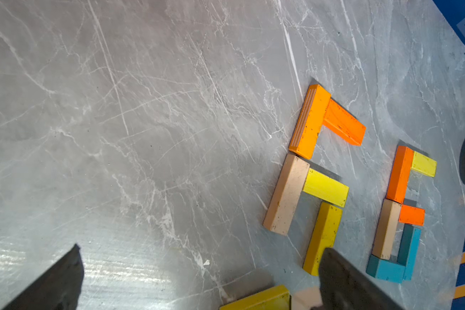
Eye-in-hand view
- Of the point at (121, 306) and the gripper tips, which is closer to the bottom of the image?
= The point at (121, 306)
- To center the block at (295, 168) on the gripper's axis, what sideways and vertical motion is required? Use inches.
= right 4.4, then down 3.4
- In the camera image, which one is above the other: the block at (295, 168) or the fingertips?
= The block at (295, 168)
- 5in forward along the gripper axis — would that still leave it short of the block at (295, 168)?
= Yes
